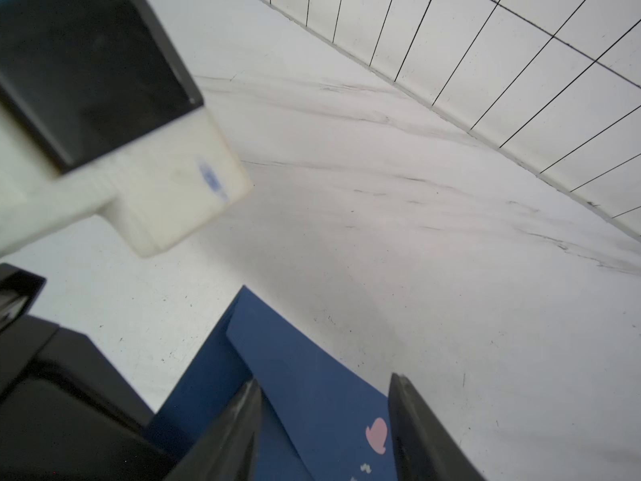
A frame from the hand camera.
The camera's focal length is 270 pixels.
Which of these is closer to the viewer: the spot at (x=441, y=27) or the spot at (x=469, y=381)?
The spot at (x=469, y=381)
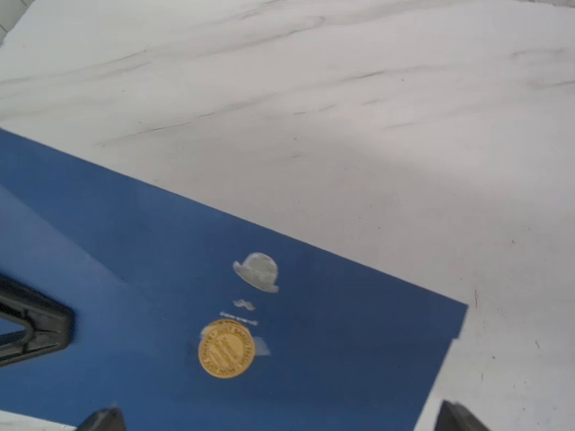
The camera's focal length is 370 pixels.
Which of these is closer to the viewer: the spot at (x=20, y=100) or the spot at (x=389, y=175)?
The spot at (x=389, y=175)
